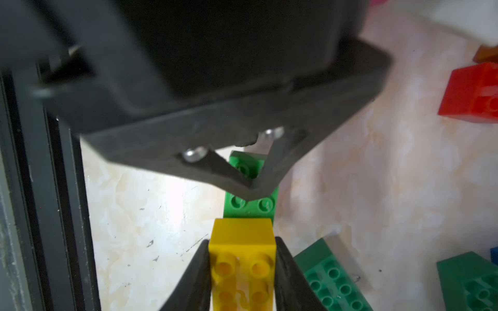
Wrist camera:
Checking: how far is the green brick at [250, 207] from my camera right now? 9.8cm
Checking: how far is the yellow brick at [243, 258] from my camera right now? 8.3cm
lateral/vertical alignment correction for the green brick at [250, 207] right: 0.3cm, up: 1.8cm
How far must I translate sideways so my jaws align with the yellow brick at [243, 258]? left: 0.1cm
